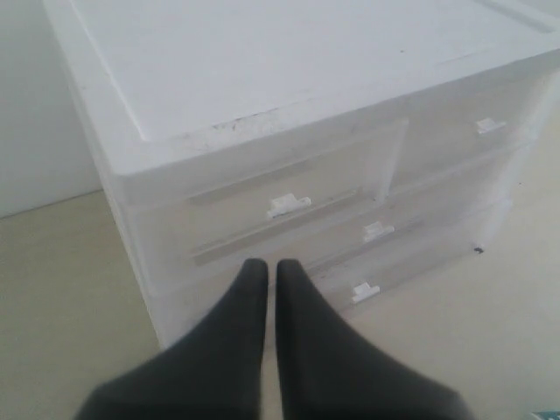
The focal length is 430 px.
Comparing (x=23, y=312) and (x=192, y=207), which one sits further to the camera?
(x=23, y=312)

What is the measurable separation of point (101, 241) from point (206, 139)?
31.1 cm

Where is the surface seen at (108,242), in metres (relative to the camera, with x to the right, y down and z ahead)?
(-0.187, 0.057, 0.477)

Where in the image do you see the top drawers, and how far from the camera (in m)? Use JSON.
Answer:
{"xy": [262, 179], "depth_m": 0.256}

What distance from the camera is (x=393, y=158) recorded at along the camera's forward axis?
300mm

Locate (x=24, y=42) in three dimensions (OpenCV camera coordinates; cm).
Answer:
(-23.3, -13.6, 39.8)

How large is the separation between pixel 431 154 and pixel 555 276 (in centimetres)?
24.0

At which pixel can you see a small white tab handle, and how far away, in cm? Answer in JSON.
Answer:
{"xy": [289, 204], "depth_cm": 28.2}

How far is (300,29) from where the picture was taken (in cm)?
33.0

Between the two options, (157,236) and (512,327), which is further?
(512,327)

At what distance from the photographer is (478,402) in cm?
35.3

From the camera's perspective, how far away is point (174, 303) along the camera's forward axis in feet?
0.912

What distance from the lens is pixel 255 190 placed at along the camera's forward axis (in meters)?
0.258

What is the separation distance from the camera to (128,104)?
0.246 meters

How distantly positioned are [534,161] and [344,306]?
1.197 ft

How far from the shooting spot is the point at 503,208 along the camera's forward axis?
17.38 inches

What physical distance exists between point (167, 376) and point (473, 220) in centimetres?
42.1

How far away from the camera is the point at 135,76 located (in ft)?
0.889

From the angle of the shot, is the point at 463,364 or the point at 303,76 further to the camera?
the point at 463,364
